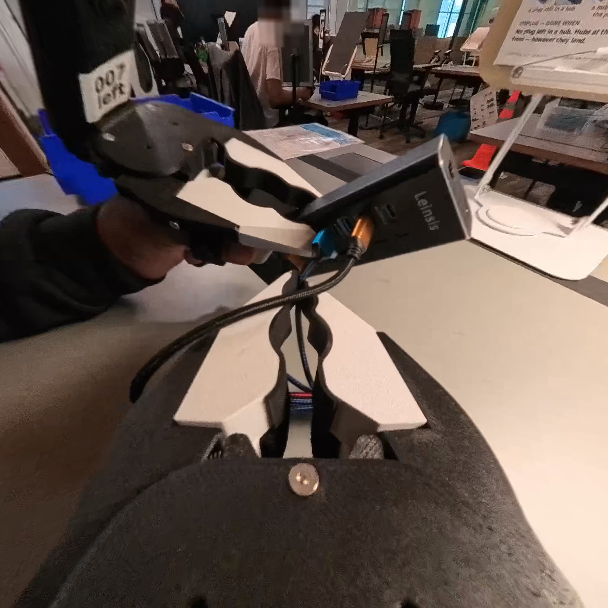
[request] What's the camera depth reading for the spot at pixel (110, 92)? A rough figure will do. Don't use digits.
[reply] fifteen centimetres
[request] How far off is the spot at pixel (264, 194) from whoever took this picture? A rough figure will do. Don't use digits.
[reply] nineteen centimetres
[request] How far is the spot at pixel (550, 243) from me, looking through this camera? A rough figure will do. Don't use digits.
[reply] thirty-four centimetres
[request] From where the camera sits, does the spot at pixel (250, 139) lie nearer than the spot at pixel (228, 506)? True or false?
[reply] false
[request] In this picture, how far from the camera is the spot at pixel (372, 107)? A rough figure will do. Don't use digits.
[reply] two hundred twenty-eight centimetres
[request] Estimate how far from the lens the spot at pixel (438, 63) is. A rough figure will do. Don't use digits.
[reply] three hundred sixty-four centimetres
